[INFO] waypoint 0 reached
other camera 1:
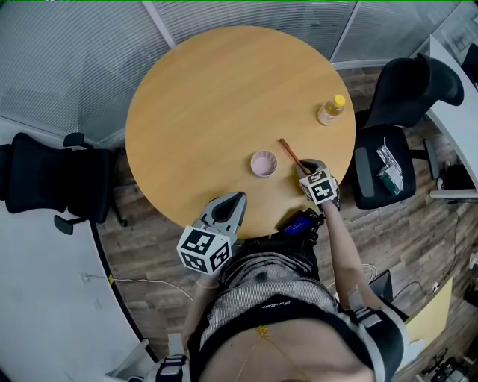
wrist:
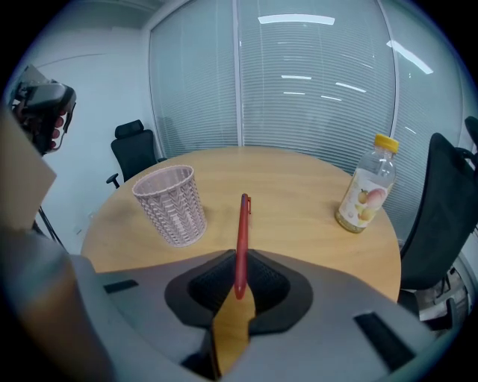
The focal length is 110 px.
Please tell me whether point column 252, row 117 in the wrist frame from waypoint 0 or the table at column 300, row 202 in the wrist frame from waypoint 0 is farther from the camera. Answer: point column 252, row 117 in the wrist frame from waypoint 0
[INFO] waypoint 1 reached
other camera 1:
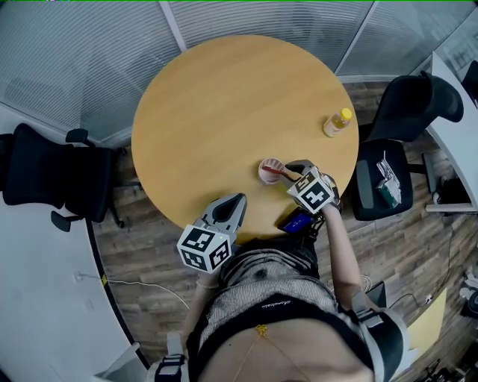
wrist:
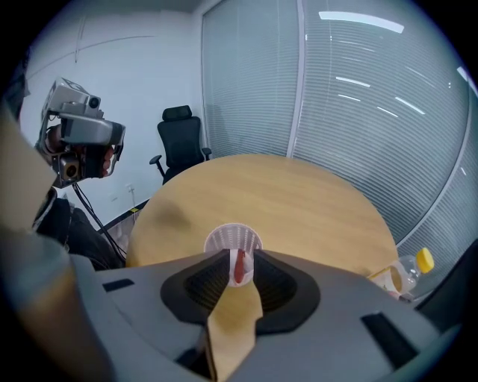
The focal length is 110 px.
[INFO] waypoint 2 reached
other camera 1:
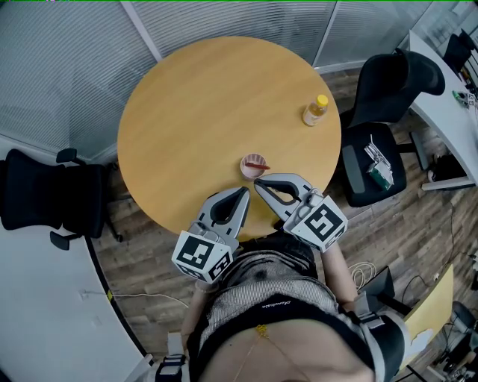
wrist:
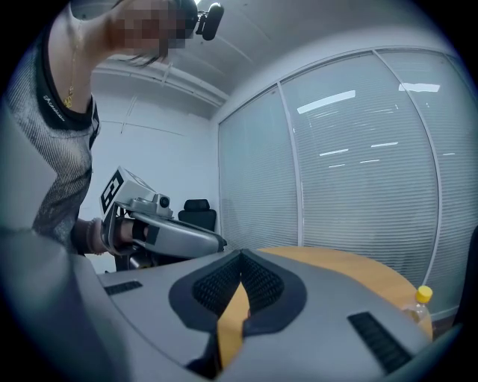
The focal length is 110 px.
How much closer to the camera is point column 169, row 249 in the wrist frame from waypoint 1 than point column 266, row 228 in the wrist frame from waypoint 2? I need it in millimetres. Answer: 835 mm
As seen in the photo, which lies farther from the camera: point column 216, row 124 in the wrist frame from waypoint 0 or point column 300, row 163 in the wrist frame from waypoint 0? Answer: point column 216, row 124 in the wrist frame from waypoint 0
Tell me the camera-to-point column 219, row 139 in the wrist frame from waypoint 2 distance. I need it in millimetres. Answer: around 1680 mm
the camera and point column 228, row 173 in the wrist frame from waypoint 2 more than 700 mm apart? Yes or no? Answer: yes
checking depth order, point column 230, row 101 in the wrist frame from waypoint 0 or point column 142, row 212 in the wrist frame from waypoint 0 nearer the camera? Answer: point column 142, row 212 in the wrist frame from waypoint 0
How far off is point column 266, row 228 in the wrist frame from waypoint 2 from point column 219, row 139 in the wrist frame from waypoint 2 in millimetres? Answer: around 1486 mm
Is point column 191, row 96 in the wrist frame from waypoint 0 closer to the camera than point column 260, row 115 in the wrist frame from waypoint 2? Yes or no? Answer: yes
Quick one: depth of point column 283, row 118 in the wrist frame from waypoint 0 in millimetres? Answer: around 652 mm
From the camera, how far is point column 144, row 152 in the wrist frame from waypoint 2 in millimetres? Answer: around 1213 mm
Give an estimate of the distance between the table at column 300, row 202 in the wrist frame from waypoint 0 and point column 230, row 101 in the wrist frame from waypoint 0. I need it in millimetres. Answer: around 877 mm
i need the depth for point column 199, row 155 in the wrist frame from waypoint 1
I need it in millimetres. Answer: around 1383 mm
